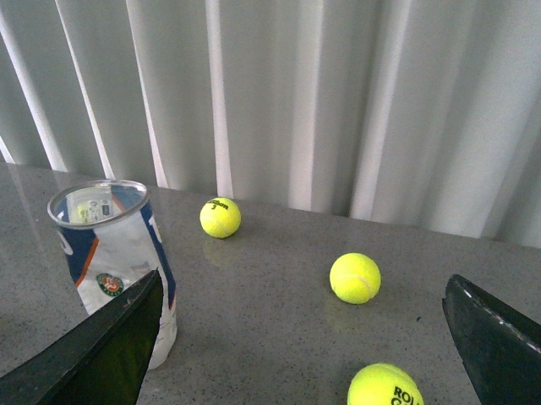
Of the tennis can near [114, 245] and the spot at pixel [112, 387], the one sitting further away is the tennis can near [114, 245].
